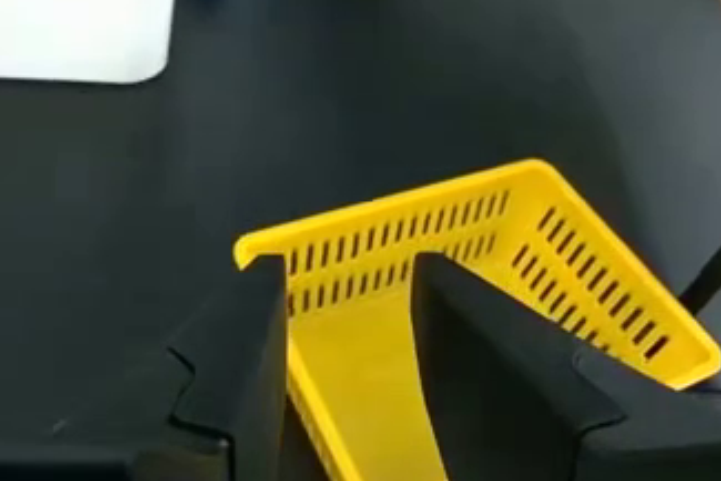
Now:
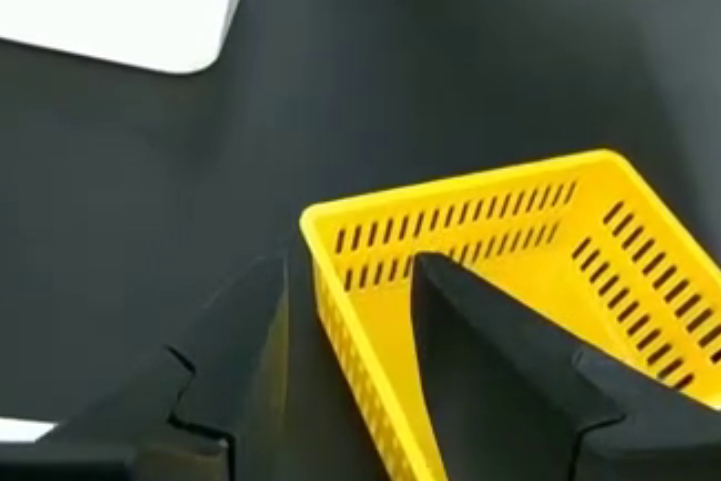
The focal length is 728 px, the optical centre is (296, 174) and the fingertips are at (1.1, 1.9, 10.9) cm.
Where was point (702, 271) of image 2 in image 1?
[630, 271]
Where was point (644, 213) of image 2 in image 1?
[574, 218]
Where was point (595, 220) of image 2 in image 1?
[530, 228]
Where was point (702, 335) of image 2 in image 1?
[635, 333]
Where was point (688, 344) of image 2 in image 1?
[624, 342]
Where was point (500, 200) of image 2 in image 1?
[435, 215]
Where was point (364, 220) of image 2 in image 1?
[301, 243]
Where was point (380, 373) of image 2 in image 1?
[317, 397]
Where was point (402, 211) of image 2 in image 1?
[340, 232]
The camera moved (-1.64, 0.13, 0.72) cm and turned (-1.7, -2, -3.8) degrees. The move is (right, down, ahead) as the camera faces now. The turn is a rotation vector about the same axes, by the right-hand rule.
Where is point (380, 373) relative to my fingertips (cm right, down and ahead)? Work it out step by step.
Match in image 1: (317, 397)
Lens distortion: small
With the camera's turn undone = (317, 397) rotated by (1.7, 2, 3.8) degrees = (328, 376)
Disparity in x = 328 - 380 = -52 px
Pixels from centre = 328 - 296 = 32 px
Depth = (focal length × move right - pixels from centre × move ahead) / disparity = (728 × (-1.64) - 32 × 0.72) / (-52) = (-1193.92 - 23.04) / (-52) = -1216.96 / (-52) = 23.4 cm
Right of the camera = (x - centre x) × depth / focal length = (380 - 296) × 23.4 / 728 = 2.7 cm
Down from the camera = (y - centre y) × depth / focal length = (373 - 174) × 23.4 / 728 = 6.4 cm
From the fingertips = (right, down, depth) - fingertips = (2.7, 6.4, 23.4) - (1.1, 1.9, 10.9) = (1.6, 4.5, 12.5) cm
Is that point where the fingertips would close? no
